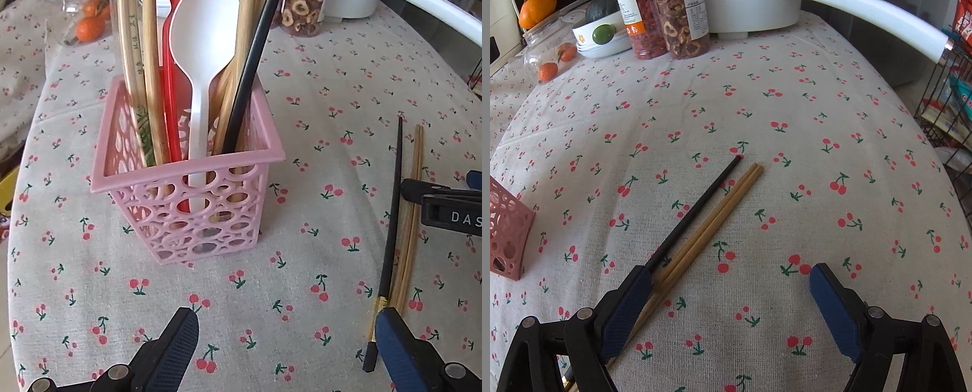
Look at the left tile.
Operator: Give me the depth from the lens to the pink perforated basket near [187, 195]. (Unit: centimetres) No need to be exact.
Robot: About 13 cm
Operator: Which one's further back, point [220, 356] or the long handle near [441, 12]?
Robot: The long handle near [441, 12]
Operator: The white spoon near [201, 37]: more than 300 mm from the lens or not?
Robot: No
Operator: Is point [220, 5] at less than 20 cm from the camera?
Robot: Yes
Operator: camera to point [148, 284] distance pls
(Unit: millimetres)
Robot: About 184 mm
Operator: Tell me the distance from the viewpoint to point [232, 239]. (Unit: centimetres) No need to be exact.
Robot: About 18 cm
